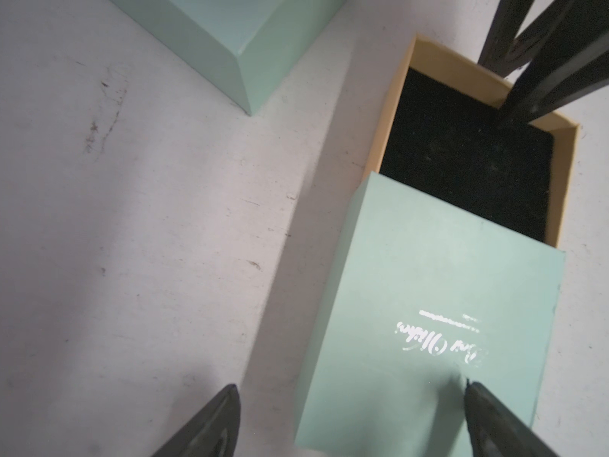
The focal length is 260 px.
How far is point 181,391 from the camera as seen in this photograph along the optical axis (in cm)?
10.8

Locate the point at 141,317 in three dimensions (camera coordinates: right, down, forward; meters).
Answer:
(-0.065, 0.034, 0.109)

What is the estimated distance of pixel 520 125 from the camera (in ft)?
0.372

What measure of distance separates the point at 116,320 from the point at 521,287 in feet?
0.539

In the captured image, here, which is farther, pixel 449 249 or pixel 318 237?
pixel 318 237

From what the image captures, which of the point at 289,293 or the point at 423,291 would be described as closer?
the point at 423,291

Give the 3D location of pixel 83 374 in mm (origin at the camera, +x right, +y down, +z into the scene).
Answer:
(-83, 53, 105)

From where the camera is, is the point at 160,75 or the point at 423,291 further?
the point at 160,75

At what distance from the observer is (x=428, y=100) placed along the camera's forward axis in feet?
0.370

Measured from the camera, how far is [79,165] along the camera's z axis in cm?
11.1

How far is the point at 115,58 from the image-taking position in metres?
0.115

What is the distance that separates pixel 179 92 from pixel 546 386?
233 mm

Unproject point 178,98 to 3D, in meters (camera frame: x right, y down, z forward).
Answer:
(-0.052, -0.051, 0.116)

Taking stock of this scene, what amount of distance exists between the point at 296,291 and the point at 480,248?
7.9 centimetres

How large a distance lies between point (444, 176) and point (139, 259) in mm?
135

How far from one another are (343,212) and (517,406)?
10.1 cm

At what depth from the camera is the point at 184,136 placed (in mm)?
116

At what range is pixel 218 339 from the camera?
111 mm

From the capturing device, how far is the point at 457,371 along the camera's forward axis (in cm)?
9.2

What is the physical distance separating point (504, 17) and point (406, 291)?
0.107 m

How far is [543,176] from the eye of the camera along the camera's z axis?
4.49 inches
